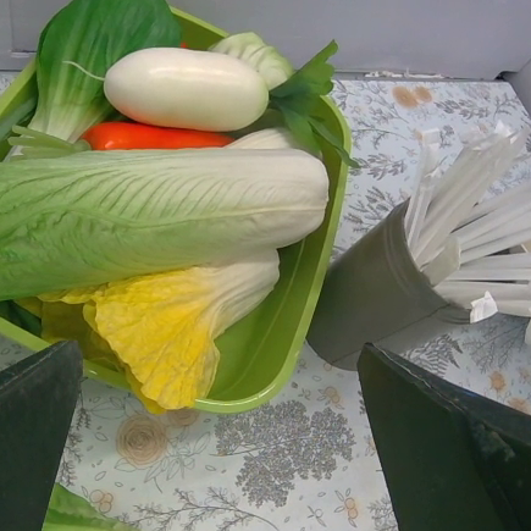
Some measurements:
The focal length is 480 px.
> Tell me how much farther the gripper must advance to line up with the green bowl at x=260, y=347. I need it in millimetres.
Approx. 145 millimetres.
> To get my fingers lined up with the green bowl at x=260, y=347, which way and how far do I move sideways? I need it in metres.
Right 0.031 metres.
